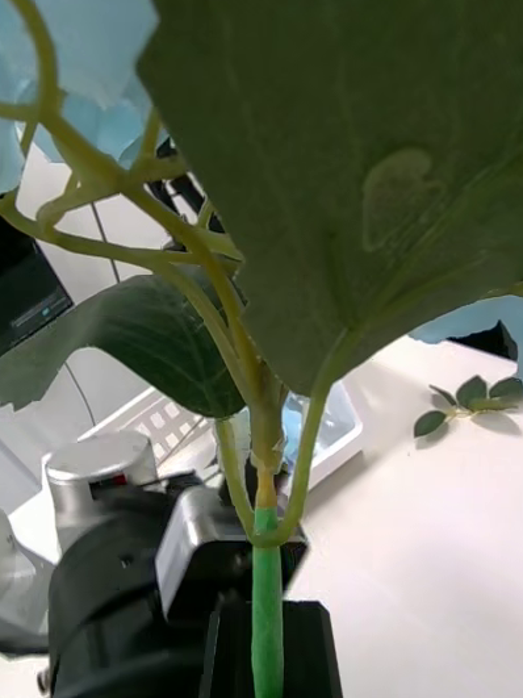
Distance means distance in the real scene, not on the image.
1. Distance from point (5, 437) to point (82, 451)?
182.6 centimetres
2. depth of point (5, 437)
192.2 centimetres
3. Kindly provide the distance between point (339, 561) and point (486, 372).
28.5 centimetres
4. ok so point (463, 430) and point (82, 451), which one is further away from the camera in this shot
point (463, 430)
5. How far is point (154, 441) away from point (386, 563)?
40.2 centimetres
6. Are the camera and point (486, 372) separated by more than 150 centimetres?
no
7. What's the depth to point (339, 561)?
48.7 centimetres
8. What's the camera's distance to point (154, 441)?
75.4 centimetres
